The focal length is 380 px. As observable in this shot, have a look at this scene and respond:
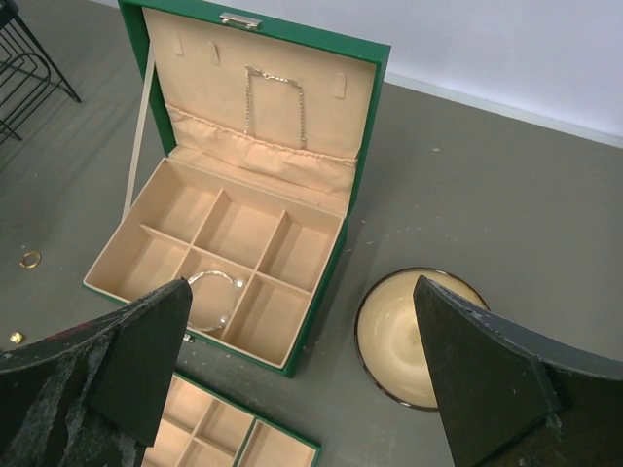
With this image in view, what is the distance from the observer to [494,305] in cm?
42.1

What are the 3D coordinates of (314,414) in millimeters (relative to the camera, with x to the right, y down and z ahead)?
(4, 180, 383)

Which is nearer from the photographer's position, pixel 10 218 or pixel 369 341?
pixel 369 341

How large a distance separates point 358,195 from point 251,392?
0.862 ft

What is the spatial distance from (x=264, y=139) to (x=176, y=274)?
17.4 centimetres

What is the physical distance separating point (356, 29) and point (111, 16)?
1.397 ft

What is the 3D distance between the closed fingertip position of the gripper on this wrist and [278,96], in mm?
253

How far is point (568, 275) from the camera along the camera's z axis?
0.432 meters

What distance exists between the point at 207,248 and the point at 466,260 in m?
0.305

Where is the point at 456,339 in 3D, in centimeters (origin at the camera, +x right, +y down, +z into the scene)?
(4.2, 3.0, 11.0)

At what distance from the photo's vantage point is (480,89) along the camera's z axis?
0.545 metres

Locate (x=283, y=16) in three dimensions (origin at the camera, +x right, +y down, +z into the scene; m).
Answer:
(-0.042, -0.335, 0.574)

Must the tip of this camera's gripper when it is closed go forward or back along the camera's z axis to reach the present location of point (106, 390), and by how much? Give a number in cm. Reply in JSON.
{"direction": "back", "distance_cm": 6.1}

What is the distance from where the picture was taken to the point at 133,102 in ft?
1.841

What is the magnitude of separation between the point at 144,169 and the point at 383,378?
399 millimetres

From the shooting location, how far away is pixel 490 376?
9.0cm

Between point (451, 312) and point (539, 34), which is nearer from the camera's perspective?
point (451, 312)

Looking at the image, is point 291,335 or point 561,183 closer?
point 291,335

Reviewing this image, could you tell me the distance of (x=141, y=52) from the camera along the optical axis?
0.358 meters

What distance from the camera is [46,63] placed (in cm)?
57.9

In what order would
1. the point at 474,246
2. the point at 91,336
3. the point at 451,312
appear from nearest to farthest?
the point at 91,336, the point at 451,312, the point at 474,246

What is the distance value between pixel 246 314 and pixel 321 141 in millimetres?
201

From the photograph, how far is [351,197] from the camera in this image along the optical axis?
40.4 cm

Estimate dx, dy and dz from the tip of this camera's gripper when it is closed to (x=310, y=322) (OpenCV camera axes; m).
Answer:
(0.002, 0.068, 0.243)

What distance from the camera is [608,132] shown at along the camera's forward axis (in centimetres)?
51.4

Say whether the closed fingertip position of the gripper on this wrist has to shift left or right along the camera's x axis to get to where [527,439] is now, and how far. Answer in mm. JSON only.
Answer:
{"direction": "right", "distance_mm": 47}

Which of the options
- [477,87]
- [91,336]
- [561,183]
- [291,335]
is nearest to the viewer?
[91,336]
